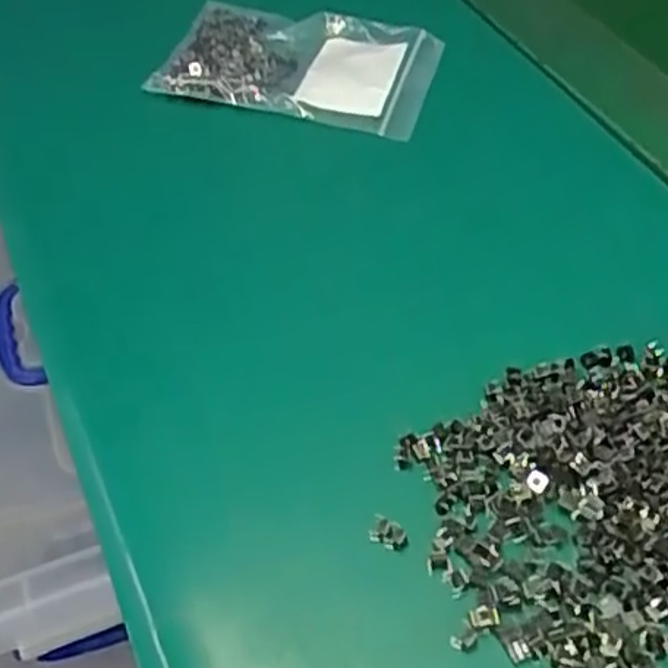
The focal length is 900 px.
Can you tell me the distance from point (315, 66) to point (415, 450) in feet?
0.854

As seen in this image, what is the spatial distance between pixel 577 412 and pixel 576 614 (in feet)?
0.259

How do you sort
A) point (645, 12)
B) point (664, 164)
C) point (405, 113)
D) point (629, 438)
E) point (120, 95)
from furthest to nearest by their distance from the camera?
point (645, 12), point (120, 95), point (405, 113), point (664, 164), point (629, 438)

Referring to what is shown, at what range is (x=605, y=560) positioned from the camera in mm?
305

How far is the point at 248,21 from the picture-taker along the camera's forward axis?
1.780 ft

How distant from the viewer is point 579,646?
0.285 m

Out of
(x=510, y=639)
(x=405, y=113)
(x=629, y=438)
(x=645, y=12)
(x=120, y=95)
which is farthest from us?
(x=645, y=12)

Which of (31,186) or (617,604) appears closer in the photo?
(617,604)

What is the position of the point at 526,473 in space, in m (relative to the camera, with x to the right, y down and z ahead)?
(0.071, 0.051, 0.328)

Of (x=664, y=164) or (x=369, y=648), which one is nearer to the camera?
(x=369, y=648)

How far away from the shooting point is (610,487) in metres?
0.320

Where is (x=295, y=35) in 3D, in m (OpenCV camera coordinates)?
(-0.022, -0.172, 0.527)

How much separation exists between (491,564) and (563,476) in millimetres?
43

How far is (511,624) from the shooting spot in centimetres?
29.4

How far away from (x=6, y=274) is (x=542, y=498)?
76.3 centimetres

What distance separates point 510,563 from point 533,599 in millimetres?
15

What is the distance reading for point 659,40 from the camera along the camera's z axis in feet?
3.546

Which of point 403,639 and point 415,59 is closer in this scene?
point 403,639

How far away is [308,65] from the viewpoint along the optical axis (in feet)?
1.710

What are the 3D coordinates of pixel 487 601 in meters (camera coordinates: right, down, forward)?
(0.052, 0.090, 0.299)

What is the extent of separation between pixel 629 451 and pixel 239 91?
0.960 feet

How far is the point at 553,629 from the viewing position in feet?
0.950

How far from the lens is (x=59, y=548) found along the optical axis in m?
0.737
